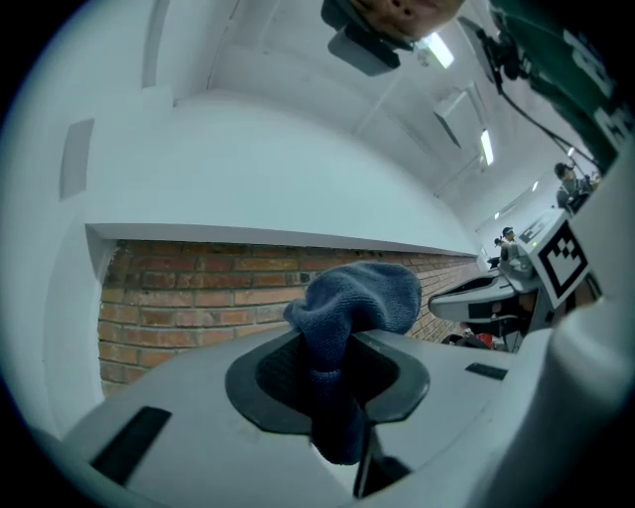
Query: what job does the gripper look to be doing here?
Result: handling a knitted fabric item
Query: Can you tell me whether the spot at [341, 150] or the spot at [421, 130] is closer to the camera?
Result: the spot at [341, 150]
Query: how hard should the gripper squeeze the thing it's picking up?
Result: gently but firmly, it's soft fabric
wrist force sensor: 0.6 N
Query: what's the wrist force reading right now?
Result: 0.6 N
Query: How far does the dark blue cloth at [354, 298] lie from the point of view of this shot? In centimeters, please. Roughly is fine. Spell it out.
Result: nine centimetres
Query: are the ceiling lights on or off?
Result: on
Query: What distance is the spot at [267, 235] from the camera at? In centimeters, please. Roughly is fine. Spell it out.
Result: forty-four centimetres
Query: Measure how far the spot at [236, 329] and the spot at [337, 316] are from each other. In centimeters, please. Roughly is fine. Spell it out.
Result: forty-two centimetres
